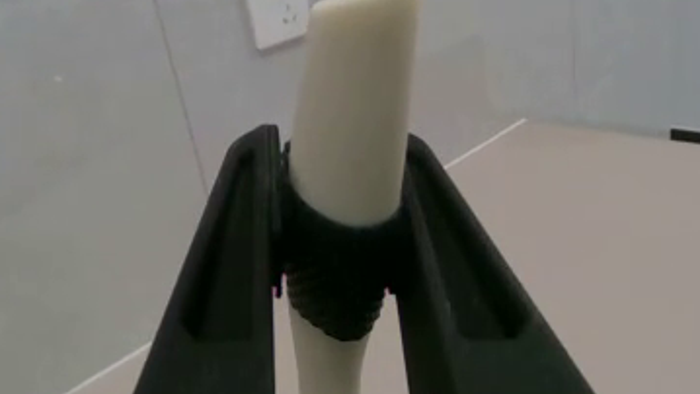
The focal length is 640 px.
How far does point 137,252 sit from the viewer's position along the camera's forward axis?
1.714 feet

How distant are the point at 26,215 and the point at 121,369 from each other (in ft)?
0.549

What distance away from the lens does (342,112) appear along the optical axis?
76 mm

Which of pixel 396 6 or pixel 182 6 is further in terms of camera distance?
pixel 182 6

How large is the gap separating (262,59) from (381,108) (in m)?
0.503

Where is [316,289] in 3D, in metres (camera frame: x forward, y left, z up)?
(0.094, 0.005, -0.013)

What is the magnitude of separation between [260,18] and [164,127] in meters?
0.127

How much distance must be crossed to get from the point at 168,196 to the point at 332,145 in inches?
18.72

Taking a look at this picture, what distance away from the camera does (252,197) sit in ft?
0.302

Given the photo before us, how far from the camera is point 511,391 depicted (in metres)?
0.065

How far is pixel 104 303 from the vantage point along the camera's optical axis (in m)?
0.513

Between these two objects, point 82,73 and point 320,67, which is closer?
point 320,67

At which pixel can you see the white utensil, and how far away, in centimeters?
(355, 84), 7.4 centimeters

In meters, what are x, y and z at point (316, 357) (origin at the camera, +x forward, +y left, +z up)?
(0.110, 0.006, -0.027)

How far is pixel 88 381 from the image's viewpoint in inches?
20.60

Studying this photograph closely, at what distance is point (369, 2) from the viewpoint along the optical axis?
0.071 meters

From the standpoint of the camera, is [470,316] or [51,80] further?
[51,80]

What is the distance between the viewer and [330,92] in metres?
0.075
